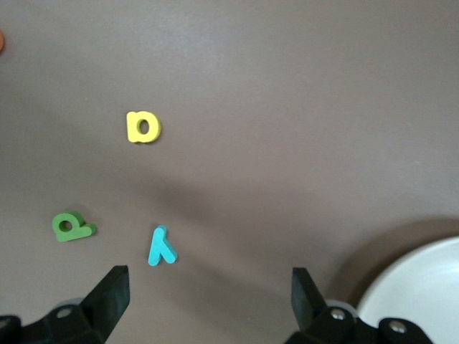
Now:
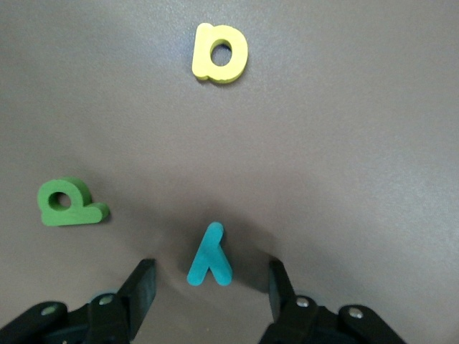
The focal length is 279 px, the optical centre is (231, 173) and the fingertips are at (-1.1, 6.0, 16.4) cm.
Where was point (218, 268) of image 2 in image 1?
[166, 253]
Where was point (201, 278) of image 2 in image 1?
[156, 261]
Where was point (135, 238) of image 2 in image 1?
[114, 242]
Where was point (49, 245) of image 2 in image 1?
[63, 254]
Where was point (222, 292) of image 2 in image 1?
[172, 267]
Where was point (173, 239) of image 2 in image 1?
[138, 238]
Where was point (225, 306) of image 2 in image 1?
[176, 276]
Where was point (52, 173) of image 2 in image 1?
[59, 210]
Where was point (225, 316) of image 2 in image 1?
[178, 282]
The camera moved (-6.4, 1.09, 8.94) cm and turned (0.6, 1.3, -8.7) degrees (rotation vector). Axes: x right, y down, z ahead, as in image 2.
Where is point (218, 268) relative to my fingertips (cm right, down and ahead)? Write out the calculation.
In image 1: (166, 253)
Lens distortion: small
Corrected for the turn = (166, 253) rotated by (-0.6, -1.3, 8.7) degrees = (147, 245)
Disparity in x = 147 - 218 = -71 px
Pixels from centre = 147 - 231 = -84 px
Depth = (focal length * move right - pixels from centre * move ahead) / disparity = (279 * (-6.4) - (-84) * 8.94) / (-71) = (-1785.6 - (-750.96)) / (-71) = -1034.64 / (-71) = 14.6 cm
Right of the camera = (x - centre x) * depth / focal length = (218 - 231) * 14.6 / 279 = -0.7 cm
Down from the camera = (y - centre y) * depth / focal length = (268 - 173) * 14.6 / 279 = 5.0 cm
From the fingertips = (right, down, depth) - fingertips = (-0.7, 5.0, 14.6) - (-1.1, 6.0, 16.4) = (0.4, -1.0, -1.8) cm
Between the fingers? maybe
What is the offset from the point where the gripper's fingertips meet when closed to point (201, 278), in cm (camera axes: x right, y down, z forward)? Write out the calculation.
In image 1: (156, 261)
Lens distortion: small
Corrected for the turn = (156, 261) rotated by (-0.6, -1.3, 8.7) degrees = (136, 252)
Disparity in x = 136 - 201 = -65 px
Pixels from centre = 136 - 231 = -95 px
Depth = (focal length * move right - pixels from centre * move ahead) / disparity = (279 * (-6.4) - (-95) * 8.94) / (-65) = (-1785.6 - (-849.3)) / (-65) = -936.3 / (-65) = 14.4 cm
Right of the camera = (x - centre x) * depth / focal length = (201 - 231) * 14.4 / 279 = -1.5 cm
Down from the camera = (y - centre y) * depth / focal length = (278 - 173) * 14.4 / 279 = 5.4 cm
From the fingertips = (right, down, depth) - fingertips = (-1.5, 5.4, 14.4) - (-1.1, 6.0, 16.4) = (-0.4, -0.6, -2.0) cm
Between the fingers? yes
